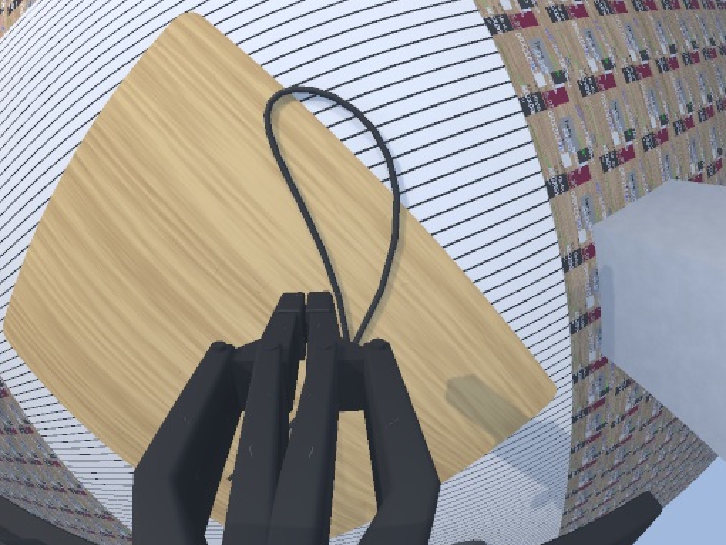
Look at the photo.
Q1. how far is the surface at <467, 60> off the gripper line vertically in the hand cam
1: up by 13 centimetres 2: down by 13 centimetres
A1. 1

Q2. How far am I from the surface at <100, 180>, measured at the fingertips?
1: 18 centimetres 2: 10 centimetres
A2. 1

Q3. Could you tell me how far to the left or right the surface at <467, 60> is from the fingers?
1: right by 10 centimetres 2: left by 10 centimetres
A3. 1

